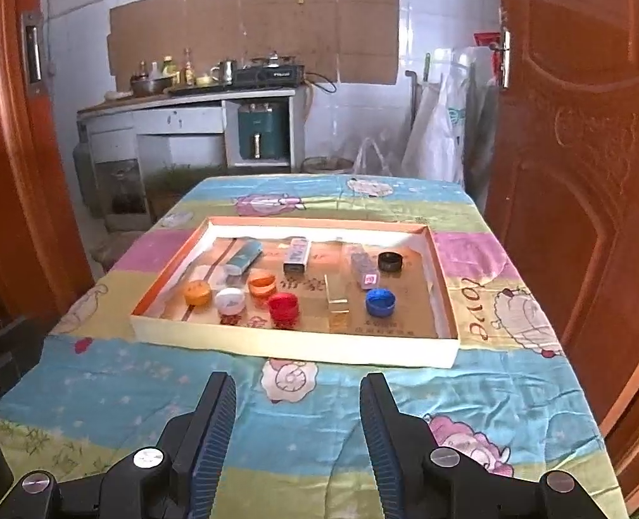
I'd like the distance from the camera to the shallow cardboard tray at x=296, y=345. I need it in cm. It's roughly 32.3 centimeters from the lens.
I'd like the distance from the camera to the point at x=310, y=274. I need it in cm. It's roughly 44.5 centimeters from the lens.
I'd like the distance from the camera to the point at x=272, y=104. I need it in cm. It's roughly 180.2 centimeters from the lens.
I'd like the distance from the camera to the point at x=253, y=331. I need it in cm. It's roughly 32.2 centimeters from the lens.
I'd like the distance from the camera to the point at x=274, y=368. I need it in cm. It's roughly 32.2 centimeters from the lens.
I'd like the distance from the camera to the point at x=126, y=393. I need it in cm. It's roughly 29.1 centimeters from the lens.
